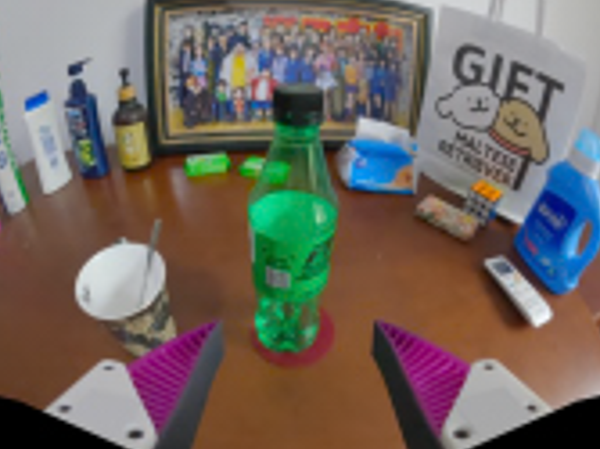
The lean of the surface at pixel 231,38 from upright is 12°.
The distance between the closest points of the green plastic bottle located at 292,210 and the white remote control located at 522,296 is 270mm.
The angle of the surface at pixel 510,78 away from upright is 1°.
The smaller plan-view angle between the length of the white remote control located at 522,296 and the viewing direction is 15°.
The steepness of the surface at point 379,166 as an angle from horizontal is 76°.
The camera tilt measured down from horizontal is 38°.
